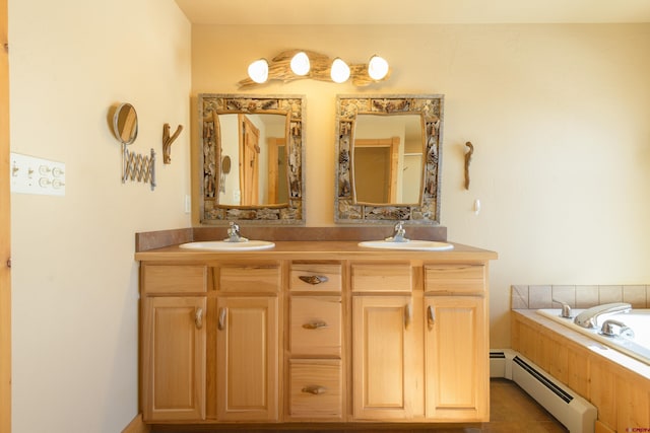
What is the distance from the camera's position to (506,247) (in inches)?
87.6

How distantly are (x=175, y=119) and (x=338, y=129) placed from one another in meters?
0.94

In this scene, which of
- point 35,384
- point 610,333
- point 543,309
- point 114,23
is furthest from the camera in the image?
point 543,309

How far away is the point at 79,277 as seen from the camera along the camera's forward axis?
1.22 meters

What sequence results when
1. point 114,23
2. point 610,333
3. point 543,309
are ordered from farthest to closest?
point 543,309 > point 610,333 > point 114,23

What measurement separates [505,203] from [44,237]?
230cm

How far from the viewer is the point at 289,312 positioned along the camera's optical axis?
159 cm

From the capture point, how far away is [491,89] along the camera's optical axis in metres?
2.20

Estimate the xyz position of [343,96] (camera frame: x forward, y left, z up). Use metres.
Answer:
(2.17, -0.12, 0.74)

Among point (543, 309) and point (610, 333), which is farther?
point (543, 309)

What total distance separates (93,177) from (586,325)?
2.37m

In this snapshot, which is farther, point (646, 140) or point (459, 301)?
point (646, 140)

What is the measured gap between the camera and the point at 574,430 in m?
1.63

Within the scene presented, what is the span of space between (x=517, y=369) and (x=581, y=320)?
0.50 m

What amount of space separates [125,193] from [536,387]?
2.31 metres

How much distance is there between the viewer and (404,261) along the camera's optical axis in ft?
5.22

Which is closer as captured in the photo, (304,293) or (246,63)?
(304,293)

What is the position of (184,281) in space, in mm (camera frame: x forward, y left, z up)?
(1583, 633, -292)

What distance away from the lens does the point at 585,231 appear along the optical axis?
221cm

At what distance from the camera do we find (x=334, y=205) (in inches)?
86.3

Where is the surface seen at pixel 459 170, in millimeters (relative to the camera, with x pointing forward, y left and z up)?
(2213, -846, 287)

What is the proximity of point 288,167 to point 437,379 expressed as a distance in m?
1.40

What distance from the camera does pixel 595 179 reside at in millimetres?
2195
